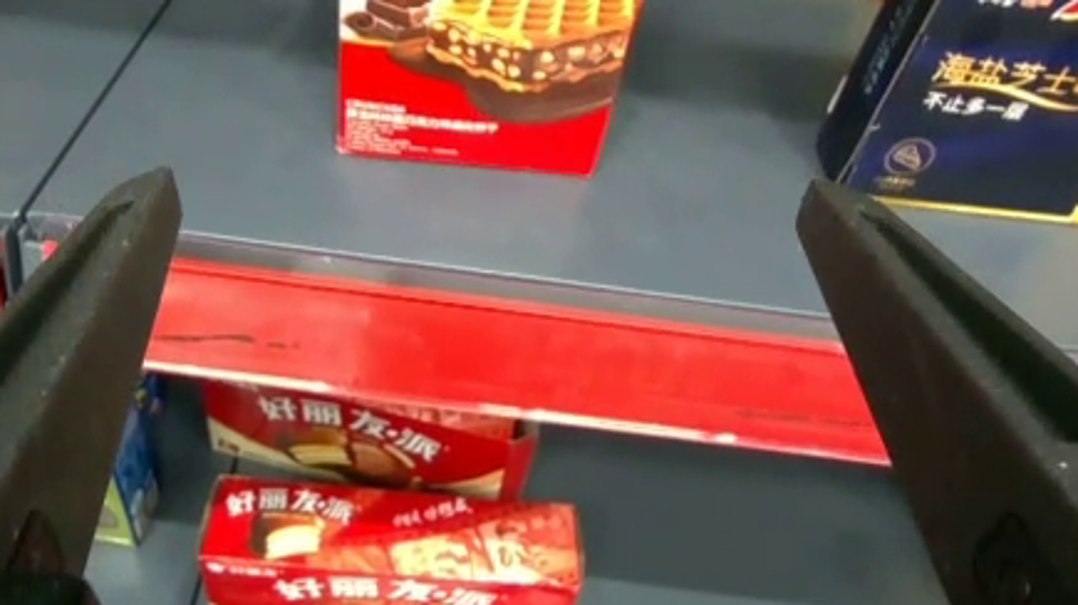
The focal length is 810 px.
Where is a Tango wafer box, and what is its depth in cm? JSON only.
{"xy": [350, 566], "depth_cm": 48.2}
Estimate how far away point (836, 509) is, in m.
0.647
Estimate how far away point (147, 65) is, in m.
0.334
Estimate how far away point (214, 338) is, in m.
0.267
